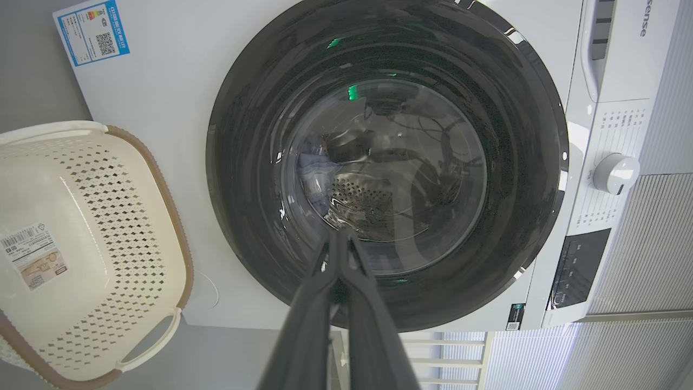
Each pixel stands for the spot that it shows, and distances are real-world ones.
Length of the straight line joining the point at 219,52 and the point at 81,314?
42.3cm
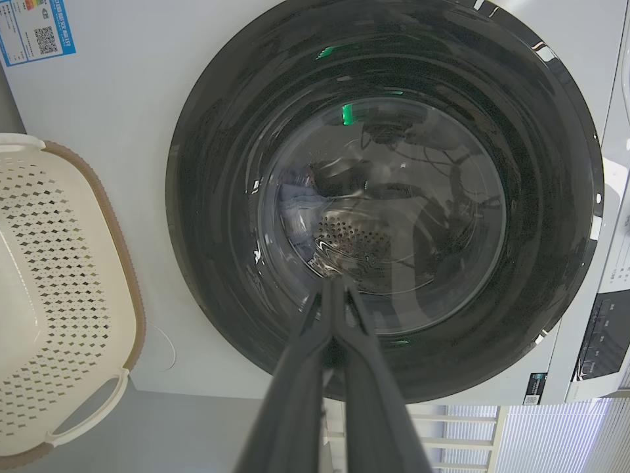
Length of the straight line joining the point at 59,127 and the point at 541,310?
59.2cm
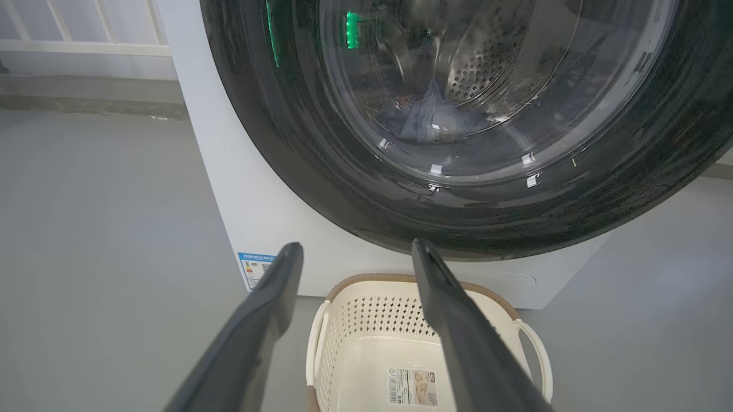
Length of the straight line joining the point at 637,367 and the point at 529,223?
42.7cm
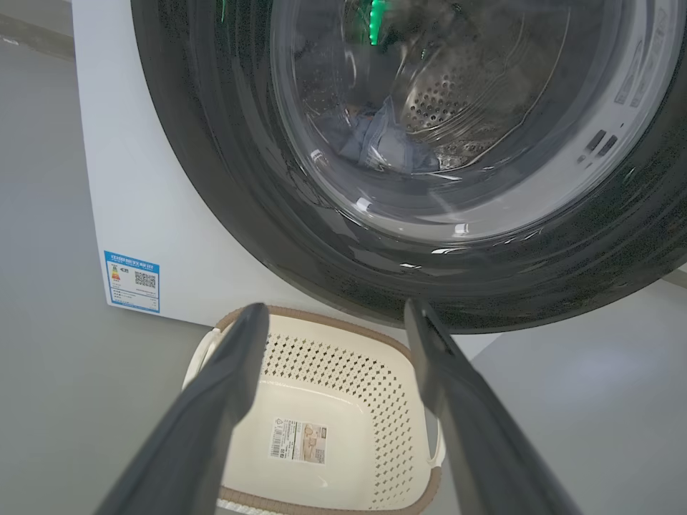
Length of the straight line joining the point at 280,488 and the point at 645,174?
50.9cm
